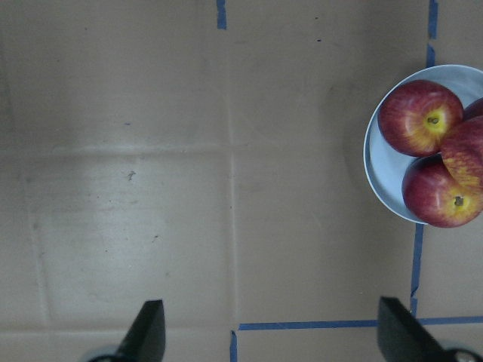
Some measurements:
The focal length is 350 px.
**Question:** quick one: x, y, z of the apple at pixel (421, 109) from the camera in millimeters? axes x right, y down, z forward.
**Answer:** 172, -70, 336

